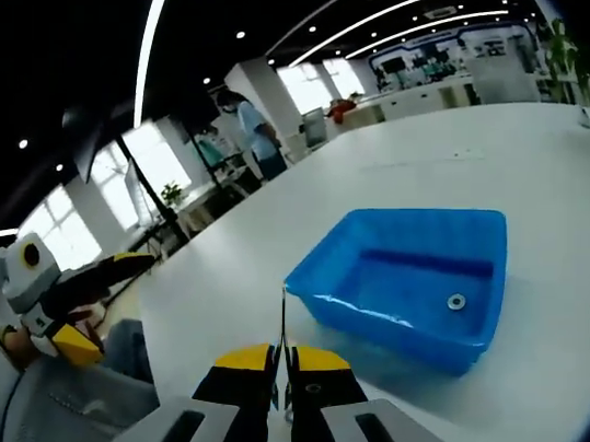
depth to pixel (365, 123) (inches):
111
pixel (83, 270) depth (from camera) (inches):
6
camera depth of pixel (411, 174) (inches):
15
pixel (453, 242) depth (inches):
7
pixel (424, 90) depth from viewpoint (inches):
75
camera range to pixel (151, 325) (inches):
13
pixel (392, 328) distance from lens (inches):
5
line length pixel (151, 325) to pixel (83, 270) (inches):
9
